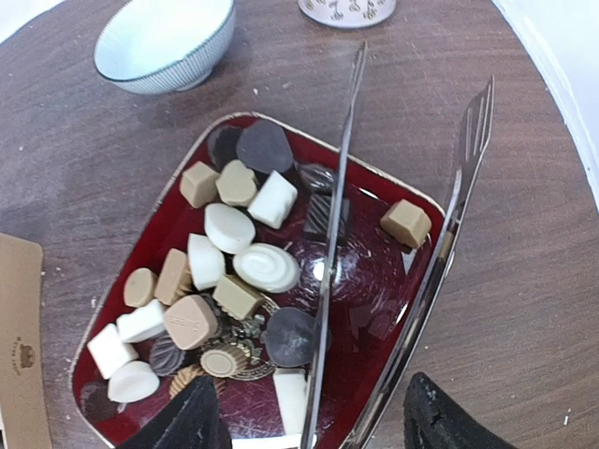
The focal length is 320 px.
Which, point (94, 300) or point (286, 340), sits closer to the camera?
point (286, 340)

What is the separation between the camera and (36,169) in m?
0.227

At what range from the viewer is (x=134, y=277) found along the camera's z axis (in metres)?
0.176

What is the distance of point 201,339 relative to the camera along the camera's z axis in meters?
0.153

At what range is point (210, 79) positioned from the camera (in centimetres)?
22.8

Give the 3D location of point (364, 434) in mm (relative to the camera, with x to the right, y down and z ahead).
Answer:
(35, 124, 155)

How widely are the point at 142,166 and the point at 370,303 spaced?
185 mm

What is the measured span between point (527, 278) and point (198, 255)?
7.99 inches

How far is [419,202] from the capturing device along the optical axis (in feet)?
0.556

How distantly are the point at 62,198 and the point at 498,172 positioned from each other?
0.340 m

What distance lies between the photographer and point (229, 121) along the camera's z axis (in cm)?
19.2

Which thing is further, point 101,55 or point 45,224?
point 45,224

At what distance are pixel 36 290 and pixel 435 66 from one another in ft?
1.213

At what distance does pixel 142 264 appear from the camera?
0.184m

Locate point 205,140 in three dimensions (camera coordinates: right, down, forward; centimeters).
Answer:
(-6.2, -5.2, 19.1)

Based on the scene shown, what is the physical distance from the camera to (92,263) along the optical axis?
0.650 feet

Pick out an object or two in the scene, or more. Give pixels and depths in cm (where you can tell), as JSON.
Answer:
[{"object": "pale blue bowl", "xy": [165, 37], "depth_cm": 21.6}, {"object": "patterned mug", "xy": [346, 10]}, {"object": "red tray", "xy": [374, 281], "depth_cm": 17.7}, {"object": "chocolate", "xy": [268, 268], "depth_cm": 16.9}]

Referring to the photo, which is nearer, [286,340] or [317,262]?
[286,340]
